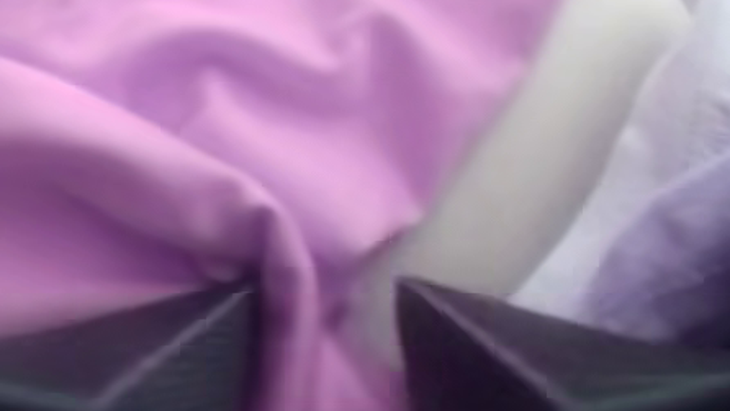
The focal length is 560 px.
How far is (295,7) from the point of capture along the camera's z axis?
0.421ft

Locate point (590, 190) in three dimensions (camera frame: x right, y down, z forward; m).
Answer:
(0.054, -0.003, 0.129)

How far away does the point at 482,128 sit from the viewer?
12.9 cm

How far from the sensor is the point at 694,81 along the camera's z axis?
9.4 cm

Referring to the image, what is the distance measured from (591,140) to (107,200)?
0.112 meters

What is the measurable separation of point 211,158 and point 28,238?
46mm

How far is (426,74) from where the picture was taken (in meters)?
0.127

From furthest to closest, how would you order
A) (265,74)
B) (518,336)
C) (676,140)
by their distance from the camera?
1. (265,74)
2. (676,140)
3. (518,336)

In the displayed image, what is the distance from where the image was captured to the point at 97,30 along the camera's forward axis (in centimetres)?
11.8

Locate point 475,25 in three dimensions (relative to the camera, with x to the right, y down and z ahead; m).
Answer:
(0.027, -0.043, 0.131)

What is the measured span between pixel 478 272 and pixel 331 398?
43 millimetres

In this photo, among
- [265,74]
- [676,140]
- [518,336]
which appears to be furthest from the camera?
[265,74]

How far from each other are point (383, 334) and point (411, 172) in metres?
0.037

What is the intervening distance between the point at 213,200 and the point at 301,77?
0.036 m

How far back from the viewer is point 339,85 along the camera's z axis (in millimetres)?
125

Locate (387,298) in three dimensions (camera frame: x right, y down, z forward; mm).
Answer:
(5, 21, 123)

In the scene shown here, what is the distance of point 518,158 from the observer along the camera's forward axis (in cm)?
12.9

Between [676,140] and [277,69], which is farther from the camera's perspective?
[277,69]

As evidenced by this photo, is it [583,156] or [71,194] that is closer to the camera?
[71,194]

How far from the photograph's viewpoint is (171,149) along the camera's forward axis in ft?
0.352

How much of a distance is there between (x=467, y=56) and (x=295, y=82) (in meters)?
0.041

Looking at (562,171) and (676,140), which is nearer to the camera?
(676,140)

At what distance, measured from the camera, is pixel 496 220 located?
128 mm
